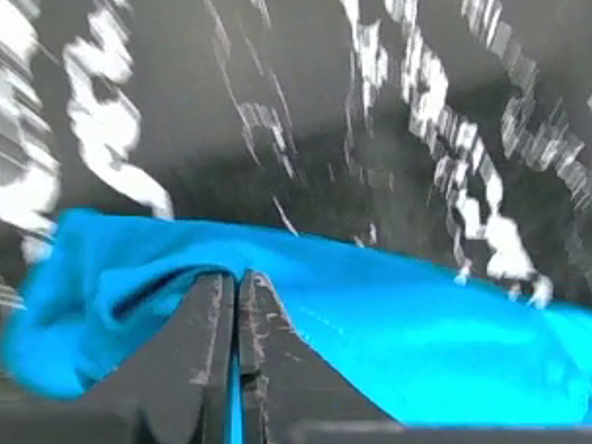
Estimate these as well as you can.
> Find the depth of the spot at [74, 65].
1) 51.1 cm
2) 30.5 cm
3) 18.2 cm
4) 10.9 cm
2
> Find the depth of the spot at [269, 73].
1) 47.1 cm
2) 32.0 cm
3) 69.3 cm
2
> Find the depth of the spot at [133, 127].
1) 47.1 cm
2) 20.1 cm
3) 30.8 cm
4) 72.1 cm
3
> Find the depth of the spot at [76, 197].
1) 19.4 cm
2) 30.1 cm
2
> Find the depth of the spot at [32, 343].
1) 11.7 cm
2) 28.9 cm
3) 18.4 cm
2
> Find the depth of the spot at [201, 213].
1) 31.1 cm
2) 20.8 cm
1
